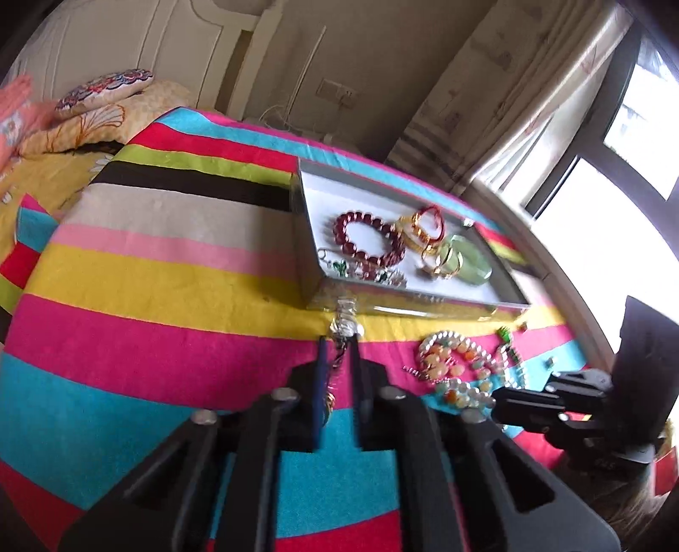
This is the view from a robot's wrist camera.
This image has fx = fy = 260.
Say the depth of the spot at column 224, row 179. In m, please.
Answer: 0.229
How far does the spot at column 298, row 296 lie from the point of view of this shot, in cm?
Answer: 17.1
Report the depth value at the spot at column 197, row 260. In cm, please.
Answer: 15.4
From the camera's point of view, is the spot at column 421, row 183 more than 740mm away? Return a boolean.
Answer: false
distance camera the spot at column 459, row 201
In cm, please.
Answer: 57.1
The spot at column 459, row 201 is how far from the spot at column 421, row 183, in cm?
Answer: 13.0
